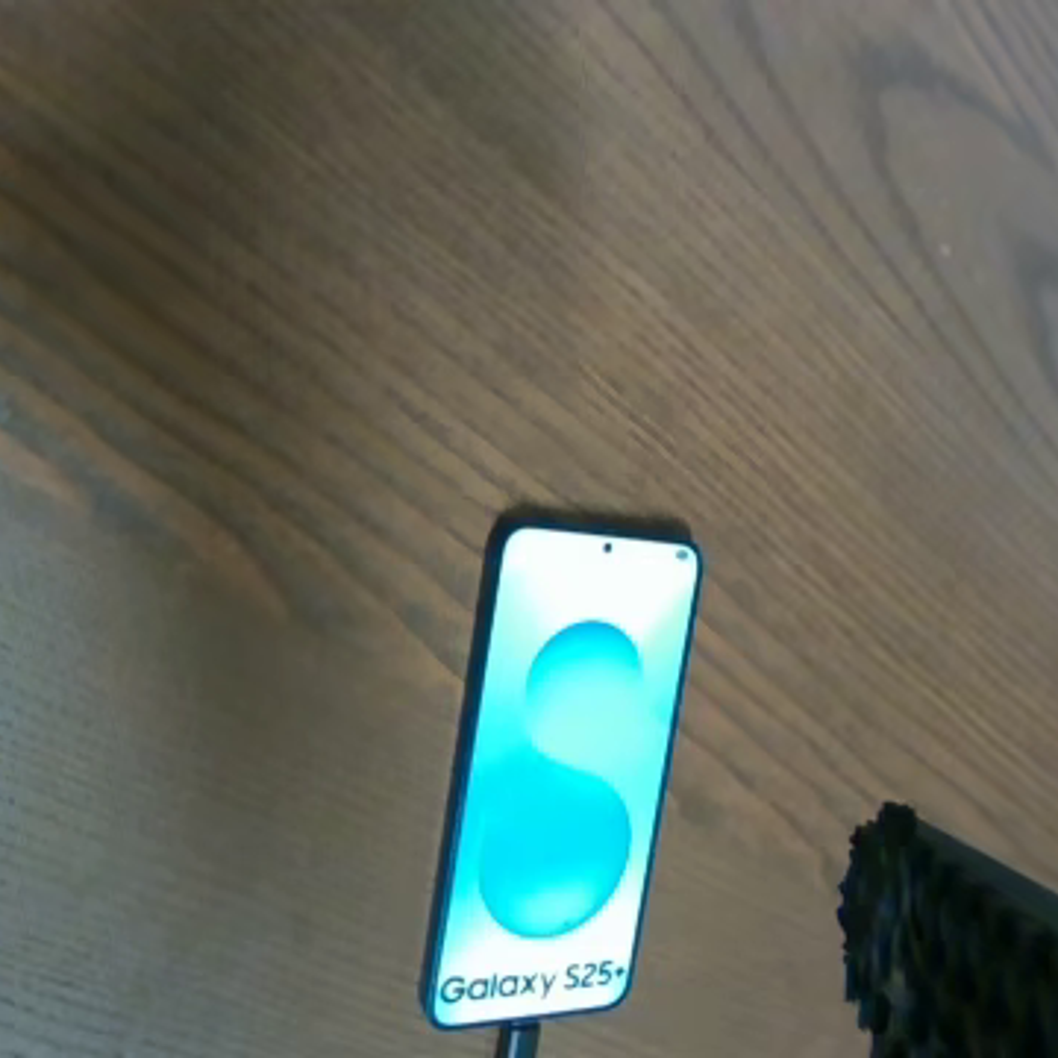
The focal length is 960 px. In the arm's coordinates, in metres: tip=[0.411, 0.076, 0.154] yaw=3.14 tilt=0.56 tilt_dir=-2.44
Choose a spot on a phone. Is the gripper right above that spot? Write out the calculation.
Phone: pixel (589, 583)
Spot straight below the gripper: (115, 603)
Offset right in the image: about 0.137 m
Offset up in the image: about -0.001 m
Image right, in the arm's axes = (cos(yaw), sin(yaw)) = (cos(3.14), sin(3.14)) = (-1.000, 0.002)
Image up, in the arm's axes = (-sin(yaw), cos(yaw)) = (-0.002, -1.000)
Move = offset right * image right + offset up * image up = 0.137 * (-1.000, 0.002) + (-0.001) * (-0.002, -1.000) = (-0.137, 0.001) m
New position = tip + move = (0.411, 0.076) + (-0.137, 0.001) = (0.274, 0.077) m
Distance to move = sqrt((-0.137)^2 + 0.001^2) = 0.137 m
Lined up (within 0.02 m)? 0.137 >= 0.02, so no
